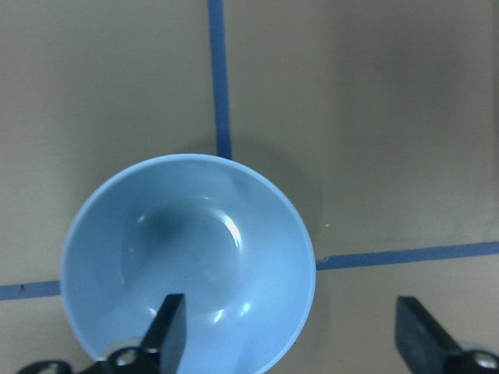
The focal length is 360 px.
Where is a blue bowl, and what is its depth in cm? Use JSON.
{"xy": [196, 226], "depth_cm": 24.5}
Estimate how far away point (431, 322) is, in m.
0.123
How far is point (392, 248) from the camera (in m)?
0.270
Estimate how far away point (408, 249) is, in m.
0.272
